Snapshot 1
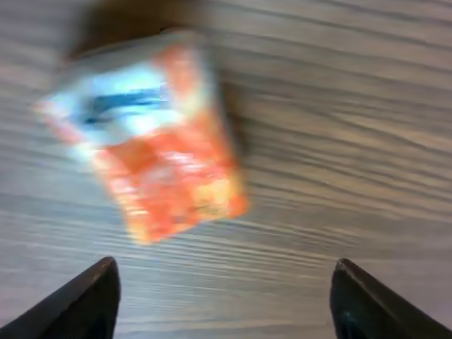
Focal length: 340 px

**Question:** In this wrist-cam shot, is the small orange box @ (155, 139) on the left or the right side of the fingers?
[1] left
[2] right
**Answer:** [1]

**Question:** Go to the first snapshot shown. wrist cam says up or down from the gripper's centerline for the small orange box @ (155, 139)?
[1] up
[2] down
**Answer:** [1]

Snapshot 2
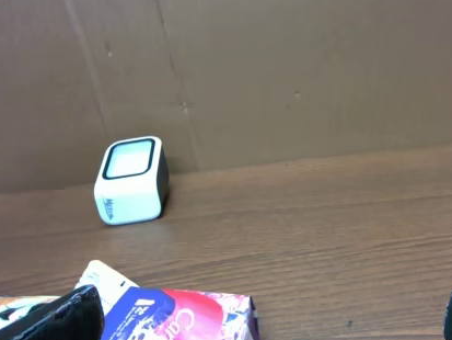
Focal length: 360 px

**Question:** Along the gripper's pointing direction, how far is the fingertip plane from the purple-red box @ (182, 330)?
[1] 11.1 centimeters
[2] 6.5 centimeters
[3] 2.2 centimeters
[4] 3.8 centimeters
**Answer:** [1]

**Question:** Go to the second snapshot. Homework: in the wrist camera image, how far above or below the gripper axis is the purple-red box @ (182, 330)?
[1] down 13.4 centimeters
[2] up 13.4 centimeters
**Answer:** [1]

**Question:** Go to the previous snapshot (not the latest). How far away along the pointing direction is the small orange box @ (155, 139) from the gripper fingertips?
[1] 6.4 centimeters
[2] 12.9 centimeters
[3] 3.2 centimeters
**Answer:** [3]

